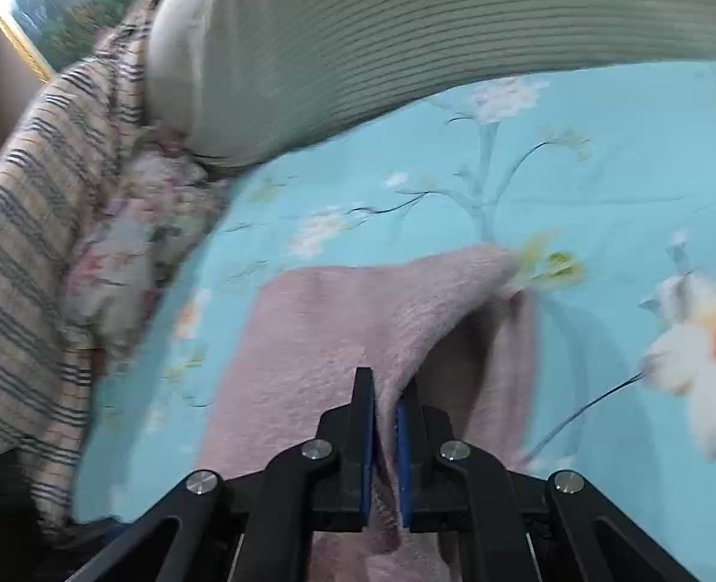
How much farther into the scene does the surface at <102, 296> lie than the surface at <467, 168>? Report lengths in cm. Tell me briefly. About 23.4 cm.
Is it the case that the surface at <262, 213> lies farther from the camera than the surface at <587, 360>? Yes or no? yes
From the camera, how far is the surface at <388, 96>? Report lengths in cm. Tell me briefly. About 38.6 cm.
